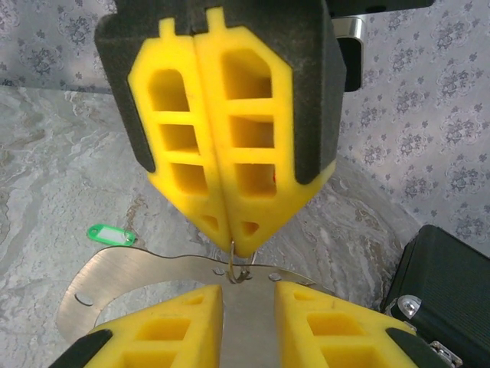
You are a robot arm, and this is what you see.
As seen from the camera, a string stretched from the gripper to the green key tag seen at column 106, row 234 would run in which direction, right or left?
[1] left
[2] right
Answer: 1
If this picture were projected onto a translucent screen, which side would the black case seen at column 439, row 291 be on for someone watching from behind it: right or left?
[1] right
[2] left
Answer: 2
